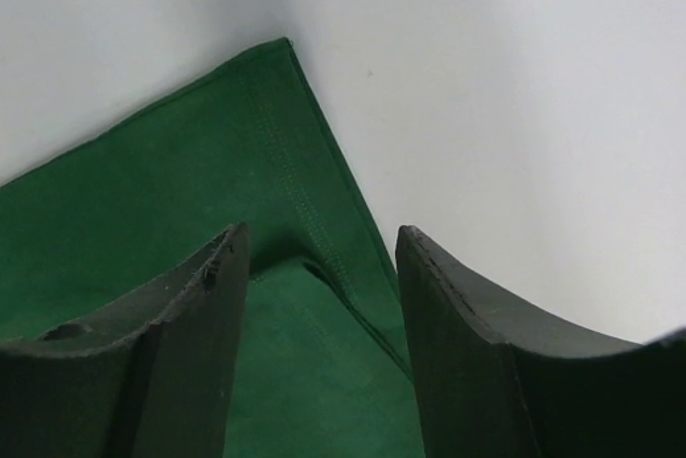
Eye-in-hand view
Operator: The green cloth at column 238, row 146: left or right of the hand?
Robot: left
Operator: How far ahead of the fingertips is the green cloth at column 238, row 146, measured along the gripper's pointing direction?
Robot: 6.0 cm
